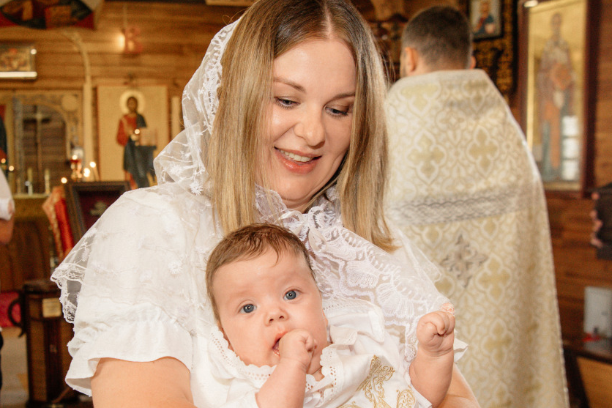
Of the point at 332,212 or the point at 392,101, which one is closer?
the point at 332,212

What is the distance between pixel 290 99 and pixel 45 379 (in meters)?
4.75

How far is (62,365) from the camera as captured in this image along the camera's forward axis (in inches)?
212

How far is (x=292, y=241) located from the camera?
1211 millimetres

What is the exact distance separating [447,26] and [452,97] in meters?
0.22

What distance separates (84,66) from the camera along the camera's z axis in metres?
10.6

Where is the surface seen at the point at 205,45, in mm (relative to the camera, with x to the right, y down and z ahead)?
(-1408, -2188, 11096)

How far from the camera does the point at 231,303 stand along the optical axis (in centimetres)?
116

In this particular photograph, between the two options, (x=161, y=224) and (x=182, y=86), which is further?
(x=182, y=86)

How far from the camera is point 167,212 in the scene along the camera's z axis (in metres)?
1.19

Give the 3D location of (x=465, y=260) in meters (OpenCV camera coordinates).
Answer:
(0.48, 0.17, 2.47)

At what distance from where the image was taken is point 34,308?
5250 mm

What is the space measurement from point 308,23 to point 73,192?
385 centimetres

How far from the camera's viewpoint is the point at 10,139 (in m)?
10.2

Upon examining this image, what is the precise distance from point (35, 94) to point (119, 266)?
993 cm

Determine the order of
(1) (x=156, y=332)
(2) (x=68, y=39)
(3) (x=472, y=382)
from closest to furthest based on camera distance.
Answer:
(1) (x=156, y=332) → (3) (x=472, y=382) → (2) (x=68, y=39)

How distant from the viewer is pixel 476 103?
252 centimetres

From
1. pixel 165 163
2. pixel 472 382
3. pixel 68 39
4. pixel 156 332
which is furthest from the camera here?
pixel 68 39

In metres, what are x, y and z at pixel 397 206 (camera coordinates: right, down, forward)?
(0.27, 0.01, 2.45)

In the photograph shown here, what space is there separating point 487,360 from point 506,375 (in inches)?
3.2

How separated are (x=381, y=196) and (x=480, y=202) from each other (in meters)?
1.14

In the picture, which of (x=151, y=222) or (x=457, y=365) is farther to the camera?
(x=457, y=365)

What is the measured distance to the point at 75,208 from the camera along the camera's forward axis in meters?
4.77
